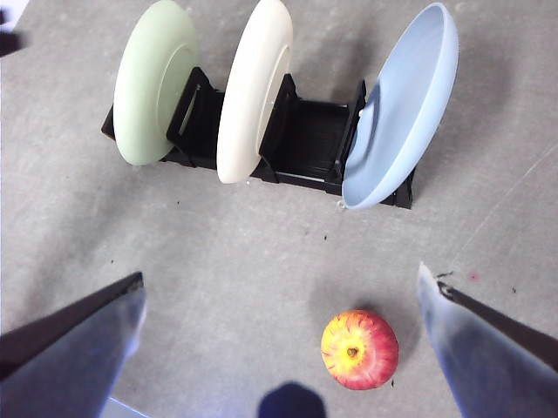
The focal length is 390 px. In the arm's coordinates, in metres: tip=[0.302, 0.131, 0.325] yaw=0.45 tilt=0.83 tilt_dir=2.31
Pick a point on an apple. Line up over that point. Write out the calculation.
Apple: at (359, 341)
Where the gripper would land: (371, 351)
Gap right in the picture ≈ 0.028 m, after correcting for the viewing angle (in raw pixels, the point is left of the landing spot)
Gap up in the picture ≈ -0.022 m, after correcting for the viewing angle (in raw pixels, the point is above the landing spot)
Picture right, in the arm's axes = (cos(yaw), sin(yaw)) = (cos(0.45), sin(0.45)) = (0.900, 0.435)
Picture up, in the arm's axes = (-sin(yaw), cos(yaw)) = (-0.435, 0.900)
Move = gap right × picture right + gap up × picture up = 0.028 × (0.900, 0.435) + (-0.022) × (-0.435, 0.900) = (0.035, -0.008) m
Goal = tip + move = (0.302, 0.131) + (0.035, -0.008) = (0.337, 0.123) m
Distance to move = √(0.035² + (-0.008)²) = 0.036 m
Already lined up (within 0.02 m)? 0.036 ≥ 0.02, so no
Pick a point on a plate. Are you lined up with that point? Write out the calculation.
Plate: at (159, 58)
Where the gripper would land: (371, 351)
Gap right in the picture ≈ -0.185 m
Gap up in the picture ≈ 0.284 m
Picture right, in the arm's axes = (cos(yaw), sin(yaw)) = (cos(0.45), sin(0.45)) = (0.900, 0.435)
Picture up, in the arm's axes = (-sin(yaw), cos(yaw)) = (-0.435, 0.900)
Move = gap right × picture right + gap up × picture up = -0.185 × (0.900, 0.435) + 0.284 × (-0.435, 0.900) = (-0.290, 0.175) m
Goal = tip + move = (0.302, 0.131) + (-0.290, 0.175) = (0.012, 0.306) m
Distance to move = √((-0.290)² + 0.175²) = 0.339 m
Lined up (within 0.02 m)? 0.339 ≥ 0.02, so no
